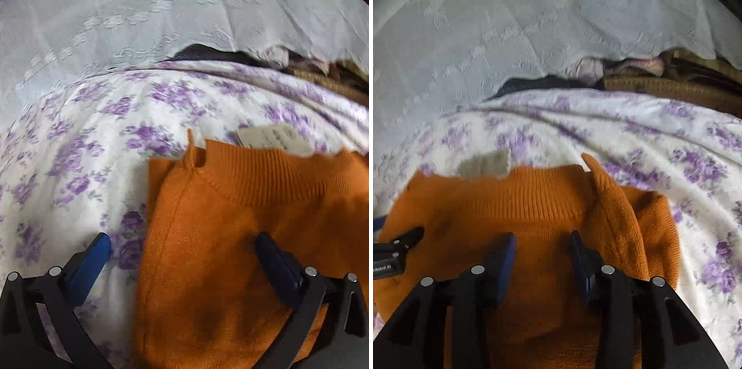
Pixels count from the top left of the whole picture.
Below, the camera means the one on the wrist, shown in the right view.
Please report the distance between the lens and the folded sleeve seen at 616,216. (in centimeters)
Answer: Roughly 10.0 cm from the viewpoint.
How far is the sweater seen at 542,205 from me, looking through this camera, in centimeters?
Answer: The depth is 12.4 cm.
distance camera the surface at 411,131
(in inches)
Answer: About 19.8 in.
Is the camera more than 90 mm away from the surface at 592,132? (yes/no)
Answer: yes
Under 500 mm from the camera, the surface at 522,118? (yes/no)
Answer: yes
